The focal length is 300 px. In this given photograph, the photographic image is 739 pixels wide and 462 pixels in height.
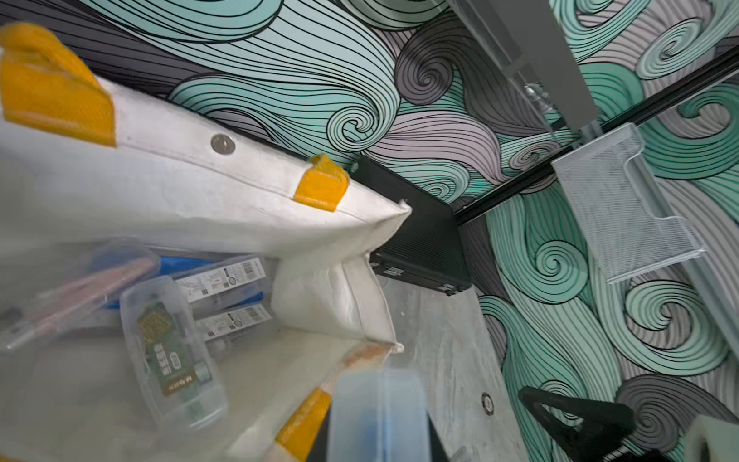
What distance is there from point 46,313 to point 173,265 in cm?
9.0

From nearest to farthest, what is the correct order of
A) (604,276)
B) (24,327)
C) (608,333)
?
(24,327)
(604,276)
(608,333)

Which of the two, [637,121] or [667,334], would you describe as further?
[637,121]

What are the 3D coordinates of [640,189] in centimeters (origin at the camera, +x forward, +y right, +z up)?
(57.6, 52.6, 7.4)

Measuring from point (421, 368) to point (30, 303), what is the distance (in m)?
0.492

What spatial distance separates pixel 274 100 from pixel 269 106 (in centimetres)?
1.2

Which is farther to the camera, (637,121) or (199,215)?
(637,121)

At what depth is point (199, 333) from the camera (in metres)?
0.260

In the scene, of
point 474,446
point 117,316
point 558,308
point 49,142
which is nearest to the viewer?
point 49,142

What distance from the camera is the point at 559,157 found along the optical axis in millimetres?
729

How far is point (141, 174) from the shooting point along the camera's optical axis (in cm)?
17.7

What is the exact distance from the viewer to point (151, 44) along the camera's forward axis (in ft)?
1.236

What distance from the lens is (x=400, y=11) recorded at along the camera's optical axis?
1.333ft

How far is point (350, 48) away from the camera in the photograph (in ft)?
1.433

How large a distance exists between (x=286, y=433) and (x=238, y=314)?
147 millimetres

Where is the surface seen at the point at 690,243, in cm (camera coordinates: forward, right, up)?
(51.8, 56.4, -2.0)

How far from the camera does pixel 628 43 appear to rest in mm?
501

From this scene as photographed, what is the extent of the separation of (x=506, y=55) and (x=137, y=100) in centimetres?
30.1

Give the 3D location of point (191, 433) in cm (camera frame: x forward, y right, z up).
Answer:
(21.6, -12.6, -13.4)

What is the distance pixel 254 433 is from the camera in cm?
20.6

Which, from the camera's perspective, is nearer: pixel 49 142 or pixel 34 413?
pixel 49 142

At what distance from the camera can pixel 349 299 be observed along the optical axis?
0.825ft

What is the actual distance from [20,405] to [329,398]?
7.63 inches
